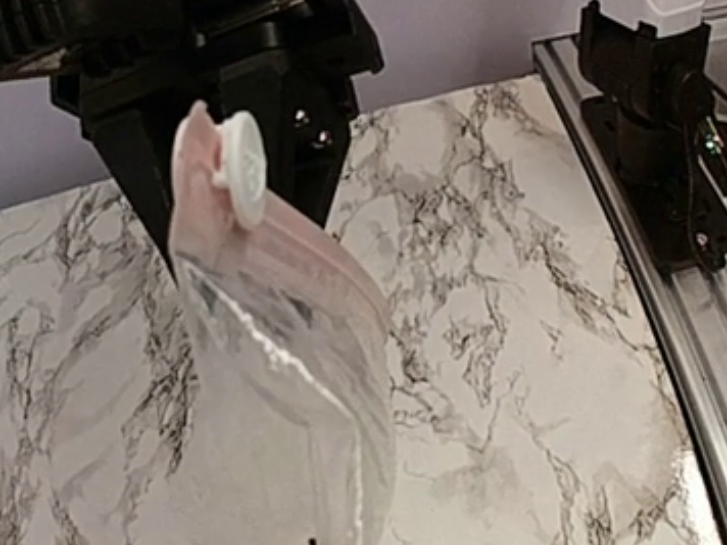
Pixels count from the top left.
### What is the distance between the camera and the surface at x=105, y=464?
In this image, the depth of the surface at x=105, y=464 is roughly 46.3 cm.

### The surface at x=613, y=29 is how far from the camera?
Along the camera's viewing axis, the surface at x=613, y=29 is 40.5 cm out.

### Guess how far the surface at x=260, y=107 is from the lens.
The surface at x=260, y=107 has a depth from the camera of 18.6 cm.

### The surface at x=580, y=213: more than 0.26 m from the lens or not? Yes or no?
yes

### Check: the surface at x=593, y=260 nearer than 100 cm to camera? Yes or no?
yes

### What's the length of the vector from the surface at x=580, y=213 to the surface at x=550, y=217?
A straight line from the surface at x=580, y=213 to the surface at x=550, y=217 would be 2.4 cm long.

